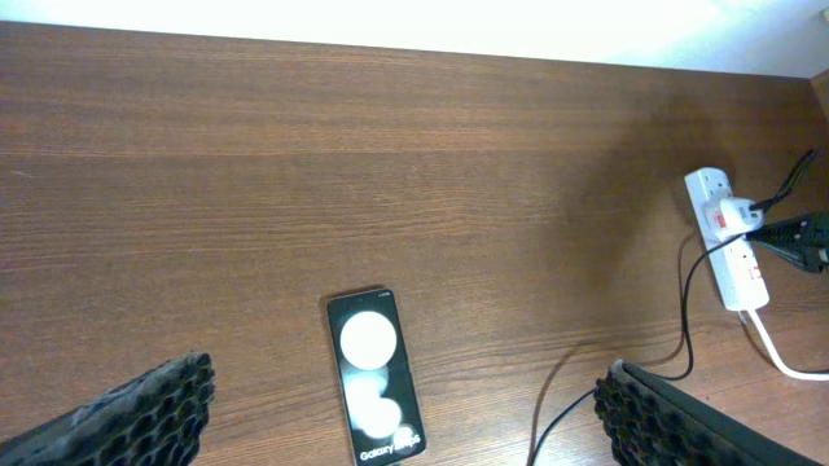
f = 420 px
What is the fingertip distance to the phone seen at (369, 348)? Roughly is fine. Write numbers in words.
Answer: Thirteen inches
